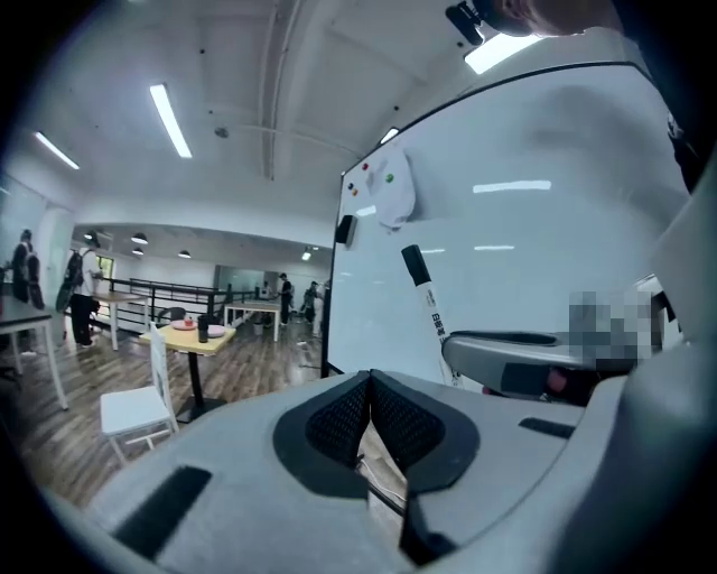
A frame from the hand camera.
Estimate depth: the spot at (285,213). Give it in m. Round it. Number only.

2.93

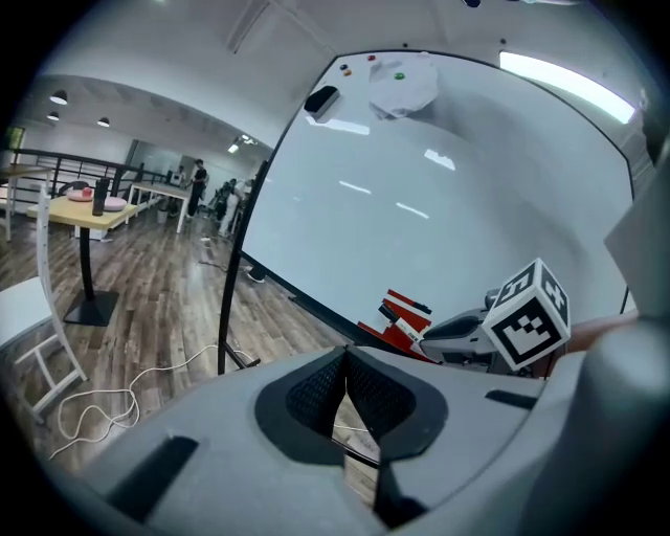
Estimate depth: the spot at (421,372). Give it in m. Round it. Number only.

0.06

